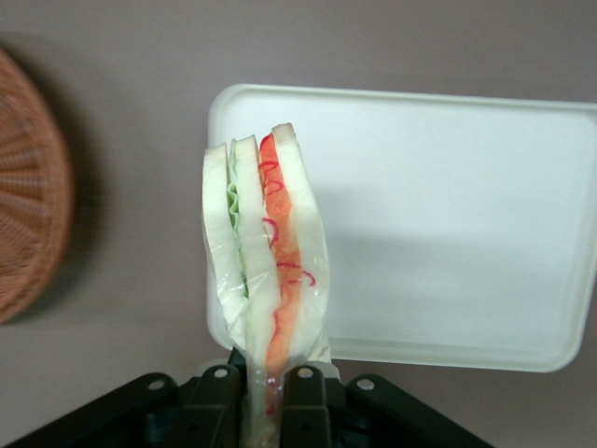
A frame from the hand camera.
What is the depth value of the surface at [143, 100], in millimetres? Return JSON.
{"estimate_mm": 342}

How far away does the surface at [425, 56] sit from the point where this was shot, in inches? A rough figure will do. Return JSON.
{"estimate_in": 13}

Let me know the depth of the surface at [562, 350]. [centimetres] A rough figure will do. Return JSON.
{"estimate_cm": 37}

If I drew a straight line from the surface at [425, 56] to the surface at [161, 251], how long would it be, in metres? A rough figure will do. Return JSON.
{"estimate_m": 0.32}

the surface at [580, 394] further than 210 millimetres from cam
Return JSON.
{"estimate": true}

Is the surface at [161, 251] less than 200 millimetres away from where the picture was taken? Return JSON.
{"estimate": false}

